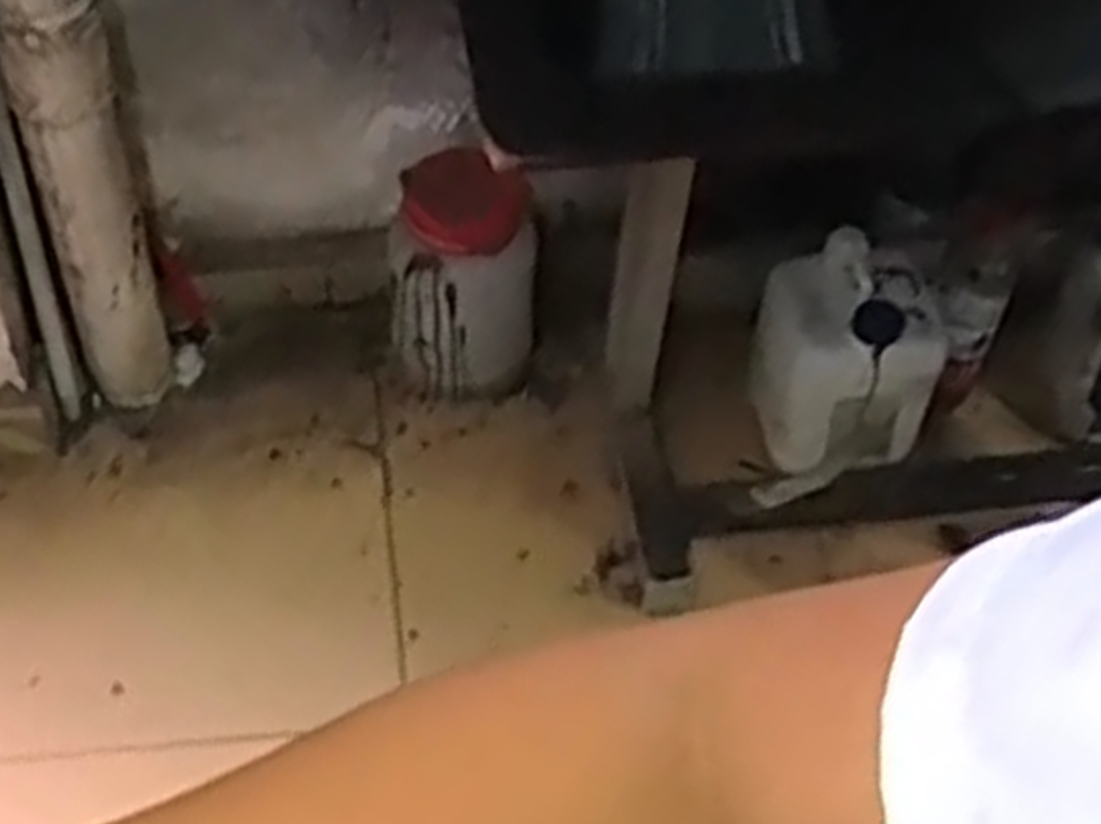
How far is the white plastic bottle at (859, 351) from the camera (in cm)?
174.9
